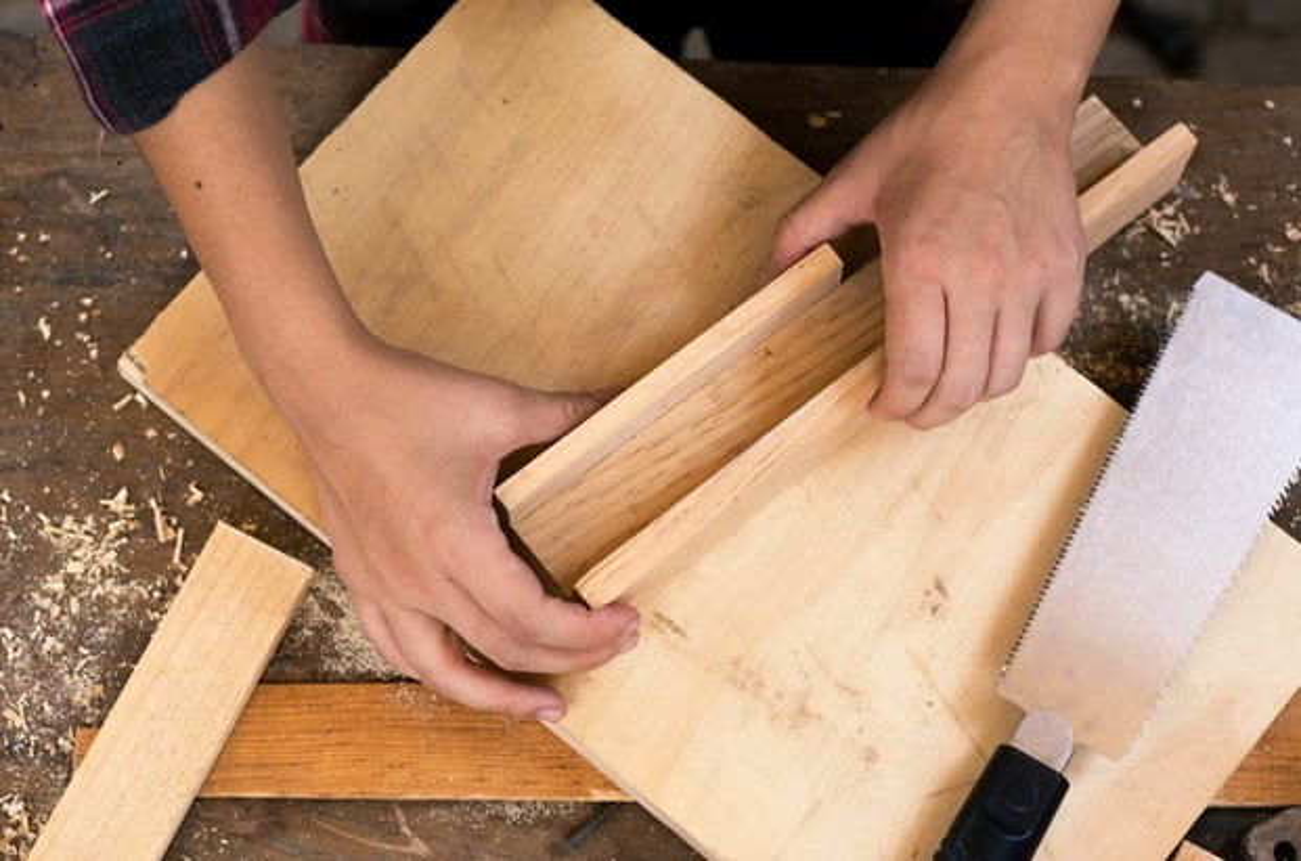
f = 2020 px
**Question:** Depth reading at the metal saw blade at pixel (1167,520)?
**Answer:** ~100.5 centimeters

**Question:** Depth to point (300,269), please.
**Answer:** ~96.7 centimeters

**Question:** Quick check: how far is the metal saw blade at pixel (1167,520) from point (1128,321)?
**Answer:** ~16.5 centimeters

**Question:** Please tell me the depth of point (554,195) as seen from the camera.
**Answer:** ~110.1 centimeters

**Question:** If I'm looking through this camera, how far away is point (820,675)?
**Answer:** ~101.3 centimeters

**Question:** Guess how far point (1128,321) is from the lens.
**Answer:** ~113.1 centimeters

